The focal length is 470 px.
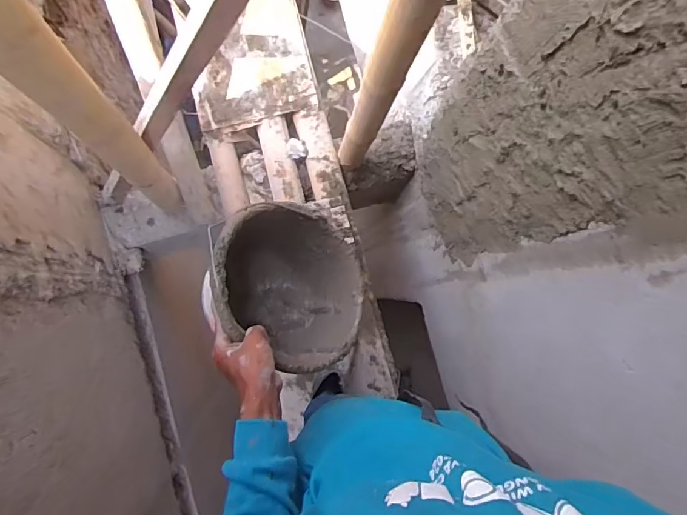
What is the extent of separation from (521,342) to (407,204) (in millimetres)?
660

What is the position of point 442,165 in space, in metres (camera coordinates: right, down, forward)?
(0.277, -0.259, 1.334)

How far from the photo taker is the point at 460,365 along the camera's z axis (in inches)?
61.76

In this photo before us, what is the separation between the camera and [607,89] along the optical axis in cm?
70.4

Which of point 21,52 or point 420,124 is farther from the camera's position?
point 420,124

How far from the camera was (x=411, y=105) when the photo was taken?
4.813 ft

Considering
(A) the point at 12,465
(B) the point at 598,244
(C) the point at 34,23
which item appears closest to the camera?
(C) the point at 34,23

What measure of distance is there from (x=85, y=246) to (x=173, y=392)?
0.641m

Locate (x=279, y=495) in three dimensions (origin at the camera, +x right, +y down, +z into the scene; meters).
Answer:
(-0.065, 0.242, 0.474)

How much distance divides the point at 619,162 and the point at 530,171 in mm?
236

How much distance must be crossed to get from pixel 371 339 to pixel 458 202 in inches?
17.91

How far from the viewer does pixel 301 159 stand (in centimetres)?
143.4

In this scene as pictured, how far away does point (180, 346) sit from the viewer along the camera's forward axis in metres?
1.593

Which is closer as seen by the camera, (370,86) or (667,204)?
(667,204)

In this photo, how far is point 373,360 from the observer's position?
1365 millimetres

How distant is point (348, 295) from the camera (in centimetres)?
72.4

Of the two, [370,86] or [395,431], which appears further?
[370,86]

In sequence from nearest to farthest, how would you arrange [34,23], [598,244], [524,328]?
[34,23], [598,244], [524,328]

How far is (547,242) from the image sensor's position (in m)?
0.955

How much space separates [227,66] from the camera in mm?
1402

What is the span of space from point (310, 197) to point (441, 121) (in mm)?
451

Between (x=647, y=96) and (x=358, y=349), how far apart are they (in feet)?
3.032

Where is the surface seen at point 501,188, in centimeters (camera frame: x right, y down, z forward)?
(34.7, -15.4, 105.8)
